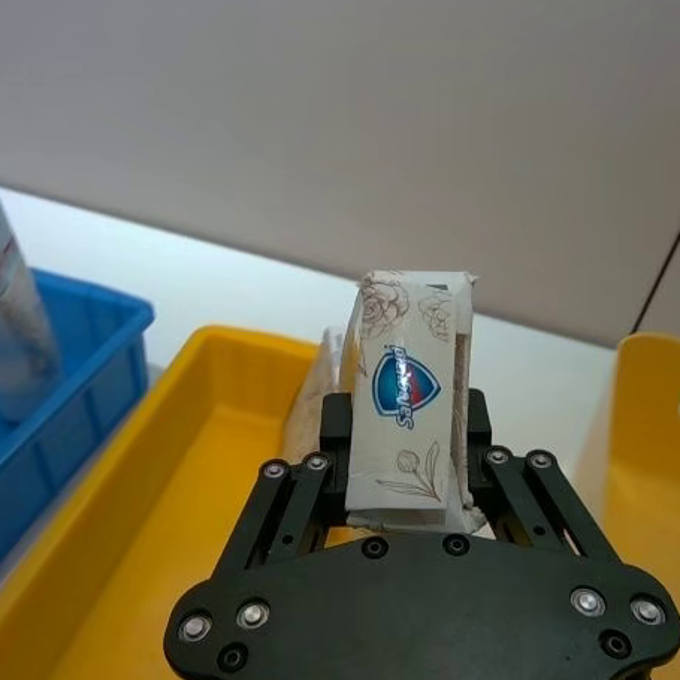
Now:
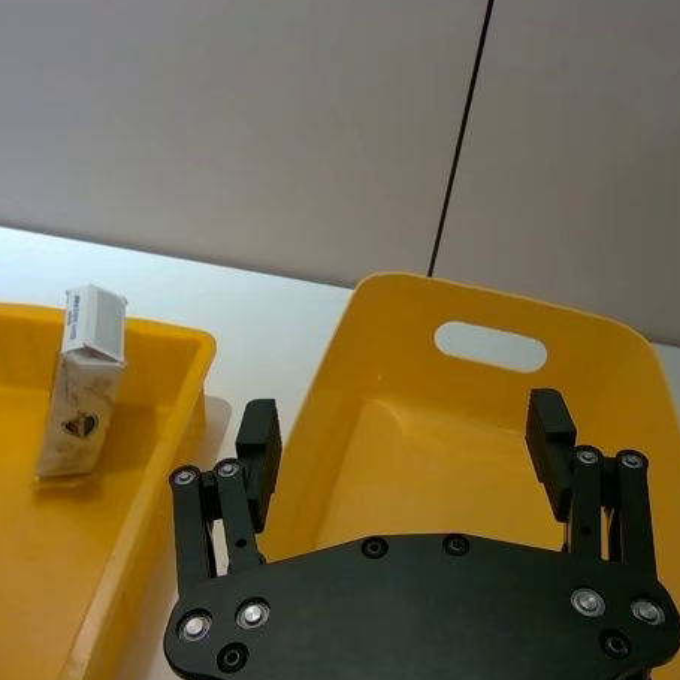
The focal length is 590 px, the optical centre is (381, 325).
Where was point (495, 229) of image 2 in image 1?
out of view
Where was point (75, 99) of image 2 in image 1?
[308, 127]
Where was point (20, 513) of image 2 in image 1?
hidden
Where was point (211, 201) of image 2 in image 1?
[422, 234]
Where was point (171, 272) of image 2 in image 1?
hidden
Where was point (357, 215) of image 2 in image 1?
[575, 260]
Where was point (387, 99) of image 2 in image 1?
[637, 144]
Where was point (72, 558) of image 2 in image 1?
hidden
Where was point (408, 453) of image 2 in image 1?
[639, 526]
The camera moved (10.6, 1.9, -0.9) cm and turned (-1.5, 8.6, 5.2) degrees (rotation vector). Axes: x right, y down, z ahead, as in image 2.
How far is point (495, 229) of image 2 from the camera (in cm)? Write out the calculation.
Match in image 1: out of view, so can't triangulate
Estimated depth ≈ 52.3 cm
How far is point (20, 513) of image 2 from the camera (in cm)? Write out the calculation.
Match in image 1: hidden, so can't triangulate
Estimated depth ≈ 35.2 cm
